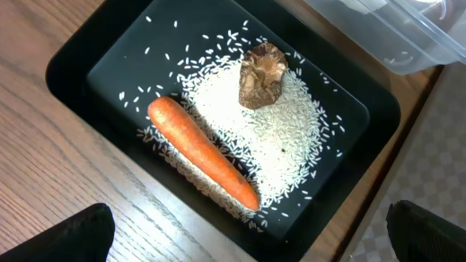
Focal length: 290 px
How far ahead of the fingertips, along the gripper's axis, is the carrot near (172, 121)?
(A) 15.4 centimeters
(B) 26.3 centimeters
A
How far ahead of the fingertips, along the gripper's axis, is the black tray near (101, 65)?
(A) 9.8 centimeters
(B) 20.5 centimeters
B
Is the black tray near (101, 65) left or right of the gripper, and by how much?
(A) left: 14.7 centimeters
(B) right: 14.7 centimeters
A
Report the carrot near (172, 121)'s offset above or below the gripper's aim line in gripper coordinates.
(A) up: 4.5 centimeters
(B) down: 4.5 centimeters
B
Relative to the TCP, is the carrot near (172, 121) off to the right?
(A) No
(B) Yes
A
